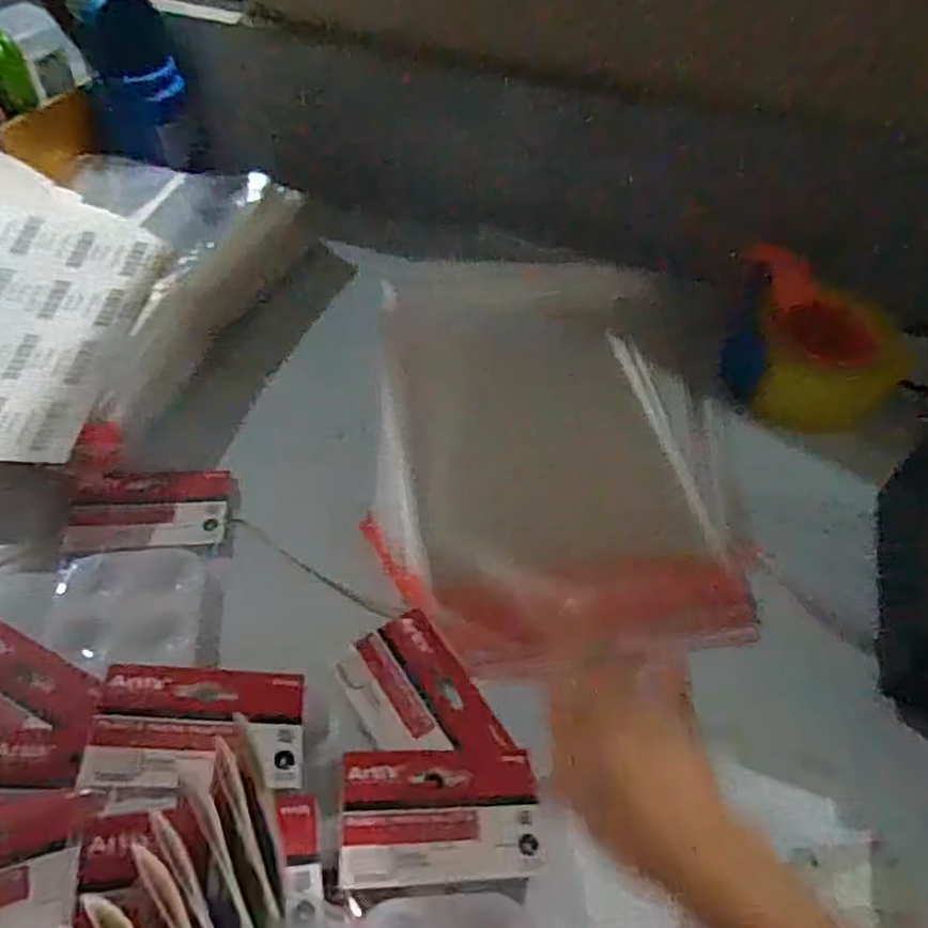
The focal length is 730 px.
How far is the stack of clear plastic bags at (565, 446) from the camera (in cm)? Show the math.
Edges: (534, 263), (534, 677)
Real size ≈ 32.1 cm
Apparent size = 677 - 263 = 414 px
Depth = focal length · real size / apparent size = 730 · 32.1 / 414 = 56.6 cm
